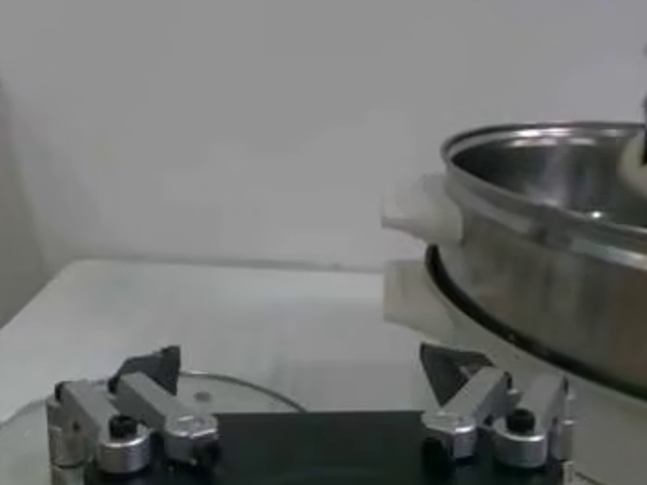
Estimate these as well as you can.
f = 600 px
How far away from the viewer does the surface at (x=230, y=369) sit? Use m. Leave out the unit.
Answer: 0.530
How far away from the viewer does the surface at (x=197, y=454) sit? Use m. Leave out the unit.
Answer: 0.153
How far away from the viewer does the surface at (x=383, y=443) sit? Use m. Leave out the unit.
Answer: 0.166
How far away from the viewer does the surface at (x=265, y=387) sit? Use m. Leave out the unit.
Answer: 0.496
